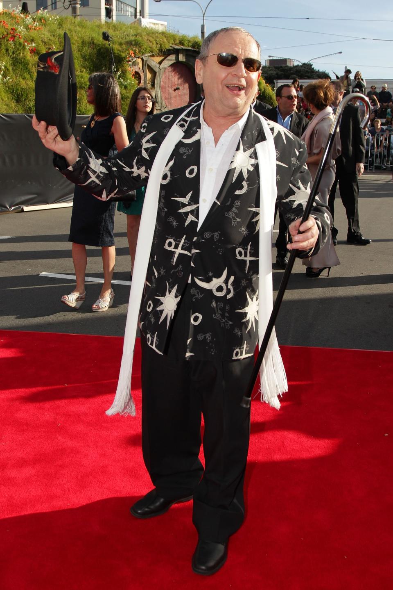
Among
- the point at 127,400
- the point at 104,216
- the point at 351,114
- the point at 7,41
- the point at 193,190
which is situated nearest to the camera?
the point at 193,190

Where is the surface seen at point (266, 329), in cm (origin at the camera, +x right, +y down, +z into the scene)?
(27, 13, 220)

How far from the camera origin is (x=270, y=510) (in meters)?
2.58

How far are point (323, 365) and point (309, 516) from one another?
5.52 ft

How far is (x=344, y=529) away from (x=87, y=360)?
2279 millimetres

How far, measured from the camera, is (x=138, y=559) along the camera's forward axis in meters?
2.26

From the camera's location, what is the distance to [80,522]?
2480 millimetres

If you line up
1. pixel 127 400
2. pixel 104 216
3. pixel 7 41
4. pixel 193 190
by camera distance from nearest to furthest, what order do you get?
1. pixel 193 190
2. pixel 127 400
3. pixel 104 216
4. pixel 7 41

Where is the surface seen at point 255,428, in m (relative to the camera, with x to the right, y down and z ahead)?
(0.33, 0.76, 3.27)

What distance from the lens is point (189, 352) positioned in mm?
2148

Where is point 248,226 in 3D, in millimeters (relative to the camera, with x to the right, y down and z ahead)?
(190, -250, 2117)

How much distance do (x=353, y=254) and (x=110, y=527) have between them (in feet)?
18.9

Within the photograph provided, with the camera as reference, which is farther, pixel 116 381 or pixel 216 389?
pixel 116 381

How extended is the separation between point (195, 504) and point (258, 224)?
1161mm

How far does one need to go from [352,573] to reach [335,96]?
5.19 m

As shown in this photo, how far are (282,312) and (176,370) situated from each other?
10.4 feet

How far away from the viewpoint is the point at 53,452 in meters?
3.01

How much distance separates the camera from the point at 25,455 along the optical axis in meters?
2.97

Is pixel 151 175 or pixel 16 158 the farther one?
pixel 16 158

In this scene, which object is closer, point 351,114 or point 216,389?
point 216,389

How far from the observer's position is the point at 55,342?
4500 mm

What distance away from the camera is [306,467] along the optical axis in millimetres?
2896

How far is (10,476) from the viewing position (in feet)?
9.15
